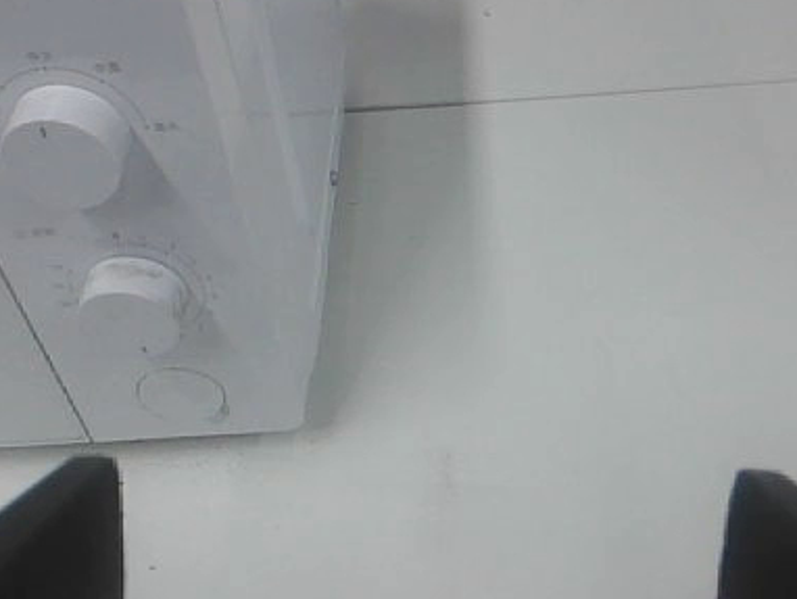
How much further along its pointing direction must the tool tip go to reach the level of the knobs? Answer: Approx. 7.9 inches.
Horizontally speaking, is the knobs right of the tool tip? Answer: No.
